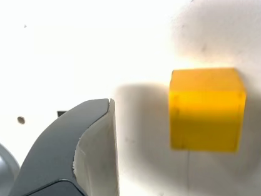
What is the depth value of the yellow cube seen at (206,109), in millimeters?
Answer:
139 mm.
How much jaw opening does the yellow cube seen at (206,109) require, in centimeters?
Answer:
4 cm.
